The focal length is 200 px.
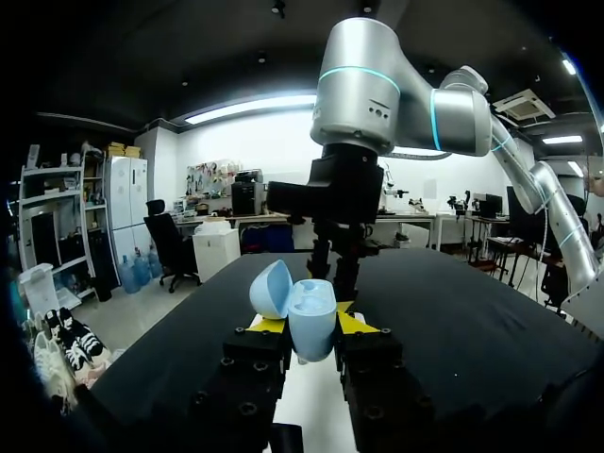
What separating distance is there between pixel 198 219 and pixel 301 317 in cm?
305.9

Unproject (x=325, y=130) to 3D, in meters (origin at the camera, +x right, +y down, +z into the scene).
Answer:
(0.009, -0.103, 0.173)

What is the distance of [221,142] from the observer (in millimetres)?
2927

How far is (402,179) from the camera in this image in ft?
9.349

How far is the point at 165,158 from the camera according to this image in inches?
105.22

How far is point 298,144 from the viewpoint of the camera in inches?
114.85

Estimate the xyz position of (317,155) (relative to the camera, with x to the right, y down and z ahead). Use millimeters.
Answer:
(28, -1286, 2929)

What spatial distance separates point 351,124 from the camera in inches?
6.28

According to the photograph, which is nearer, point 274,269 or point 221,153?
point 274,269

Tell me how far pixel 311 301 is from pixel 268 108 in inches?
142.90

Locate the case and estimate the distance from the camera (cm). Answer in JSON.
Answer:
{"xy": [311, 322], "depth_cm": 9.2}

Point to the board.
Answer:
[308, 415]

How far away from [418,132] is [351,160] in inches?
3.93

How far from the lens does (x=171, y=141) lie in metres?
2.748

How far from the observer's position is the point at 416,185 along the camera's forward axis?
2845 millimetres

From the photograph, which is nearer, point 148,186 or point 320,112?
point 320,112

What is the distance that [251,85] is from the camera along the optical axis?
226.8cm

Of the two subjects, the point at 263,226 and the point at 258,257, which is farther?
the point at 263,226

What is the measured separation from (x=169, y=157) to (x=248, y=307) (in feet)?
12.965
